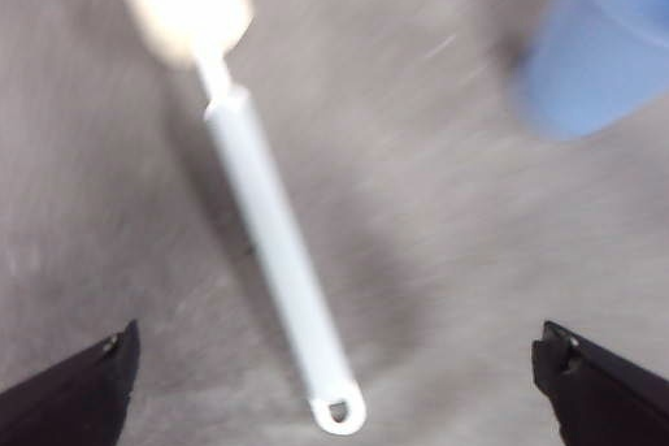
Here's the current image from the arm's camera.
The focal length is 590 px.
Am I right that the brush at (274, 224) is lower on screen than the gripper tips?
no
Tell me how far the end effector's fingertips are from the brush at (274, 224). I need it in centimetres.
~15.8 cm
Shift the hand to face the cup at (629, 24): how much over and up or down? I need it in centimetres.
12.2 cm to the right / 6.3 cm up
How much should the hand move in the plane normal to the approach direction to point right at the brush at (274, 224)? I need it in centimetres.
3.2 cm to the left / 2.8 cm down
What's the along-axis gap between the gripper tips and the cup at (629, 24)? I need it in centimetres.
~14.9 cm
